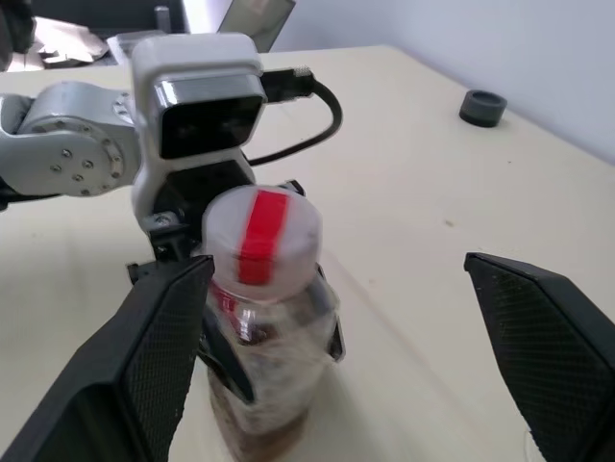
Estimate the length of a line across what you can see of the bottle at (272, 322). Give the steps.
True size ≈ 4.6 cm
Opposite edges: (219, 325), (335, 320)
Size in the image = √((335 - 219)² + (325 - 320)²) = 116 px
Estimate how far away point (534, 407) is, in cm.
7.4
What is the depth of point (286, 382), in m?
0.152
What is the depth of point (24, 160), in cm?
20.7
